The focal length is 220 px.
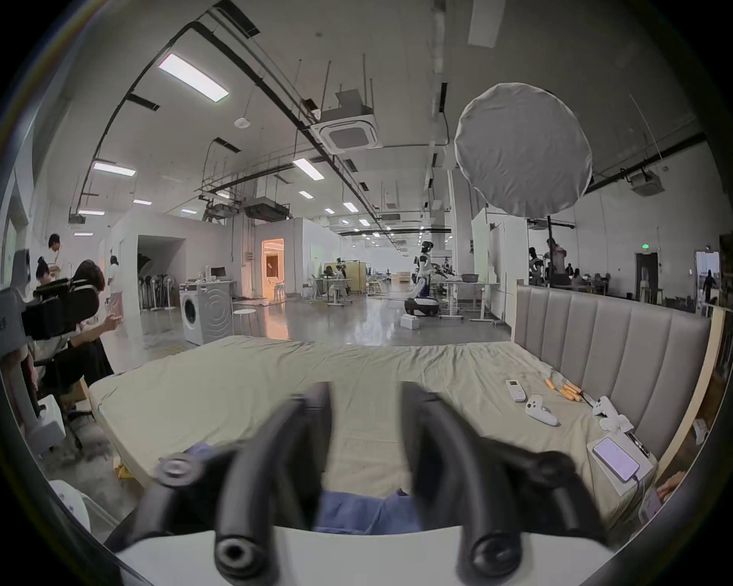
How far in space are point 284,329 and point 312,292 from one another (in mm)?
3745

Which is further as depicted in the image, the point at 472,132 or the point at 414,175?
the point at 414,175

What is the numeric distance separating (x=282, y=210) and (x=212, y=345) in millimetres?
7148

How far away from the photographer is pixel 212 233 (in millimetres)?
6501

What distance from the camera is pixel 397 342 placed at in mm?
2813

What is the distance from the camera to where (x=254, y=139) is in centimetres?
491.2

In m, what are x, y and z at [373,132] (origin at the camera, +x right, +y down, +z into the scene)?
(0.105, -2.648, 2.928)

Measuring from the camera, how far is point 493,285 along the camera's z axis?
3832 mm

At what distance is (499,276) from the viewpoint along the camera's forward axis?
11.390 feet

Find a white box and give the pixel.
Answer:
(617, 460)

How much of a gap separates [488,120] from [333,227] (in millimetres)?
7767

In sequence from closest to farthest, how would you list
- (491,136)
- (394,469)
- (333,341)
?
(394,469), (491,136), (333,341)

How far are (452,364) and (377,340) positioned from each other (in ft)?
6.870

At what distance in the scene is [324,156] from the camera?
4.220 metres

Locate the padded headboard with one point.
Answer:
(611,336)

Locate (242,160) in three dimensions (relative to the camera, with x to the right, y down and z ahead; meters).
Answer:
(-4.383, -4.674, 5.869)

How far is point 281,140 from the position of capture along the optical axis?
517.2 centimetres

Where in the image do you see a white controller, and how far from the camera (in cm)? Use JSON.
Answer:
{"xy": [540, 412], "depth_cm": 43.6}

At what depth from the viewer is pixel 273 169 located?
186.79 inches

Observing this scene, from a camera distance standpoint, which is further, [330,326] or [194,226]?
[194,226]
